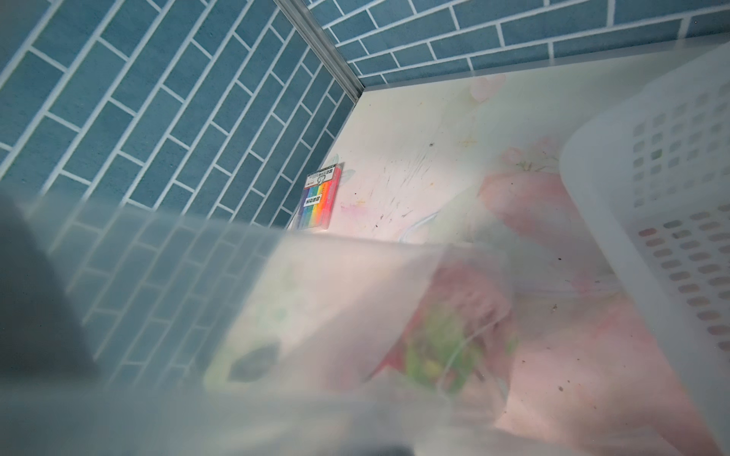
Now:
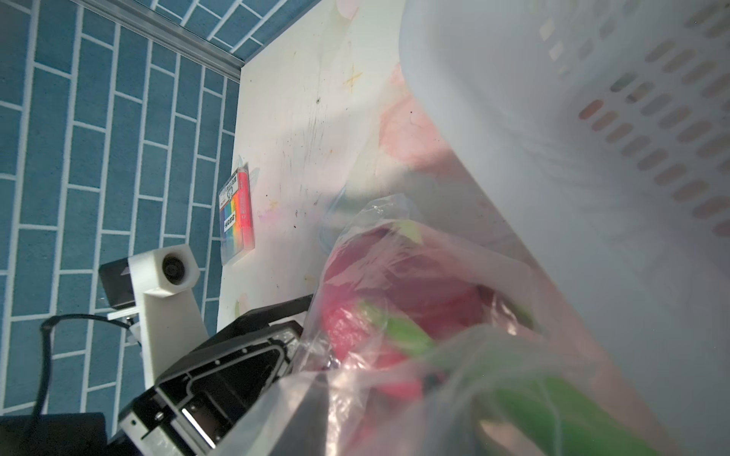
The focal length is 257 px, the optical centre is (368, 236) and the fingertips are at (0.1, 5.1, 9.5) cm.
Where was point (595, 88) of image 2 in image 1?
[654, 221]
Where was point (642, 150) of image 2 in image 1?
[674, 268]
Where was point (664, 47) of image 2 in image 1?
[702, 215]
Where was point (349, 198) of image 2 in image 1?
[438, 223]
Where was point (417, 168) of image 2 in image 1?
[505, 222]
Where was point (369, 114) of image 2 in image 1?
[475, 171]
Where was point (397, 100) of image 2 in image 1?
[503, 171]
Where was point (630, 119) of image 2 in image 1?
[672, 247]
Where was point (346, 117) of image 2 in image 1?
[454, 165]
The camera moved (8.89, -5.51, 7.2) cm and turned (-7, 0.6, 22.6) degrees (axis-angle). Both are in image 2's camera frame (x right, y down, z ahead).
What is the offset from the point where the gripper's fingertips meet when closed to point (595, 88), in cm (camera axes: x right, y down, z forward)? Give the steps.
Same point in image 1: (654, 221)
Lens distortion: small
With the camera's turn undone = (654, 221) rotated by (7, -0.6, -22.6) degrees = (625, 78)
Shift in x = 625 - 595 = 30 px
Pixels from centre = 625 - 368 = 257 px
Depth = (focal length * move right - pixels from centre * move ahead) / shift = (257 * 8.89 - 257 * 7.2) / 30 = (2284.73 - 1850.4) / 30 = 434.33 / 30 = 14.5 cm
Right of the camera ~ 12.9 cm
Down from the camera ~ -7.8 cm
Offset = (right, down, depth) - fingertips = (12.9, -7.8, 14.5) - (0.1, 5.1, 9.5) = (12.8, -12.9, 5.0) cm
Between the fingers? no
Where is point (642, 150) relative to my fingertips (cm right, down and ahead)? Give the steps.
Same point in image 1: (674, 268)
Lens distortion: small, but non-square pixels can throw off triangulation
Depth ~ 13.0 cm
Right of the camera ~ 13.9 cm
Down from the camera ~ -4.1 cm
Offset = (right, down, depth) - fingertips = (13.9, -4.1, 13.0) - (0.1, 5.1, 9.5) = (13.8, -9.2, 3.5) cm
Between the fingers? no
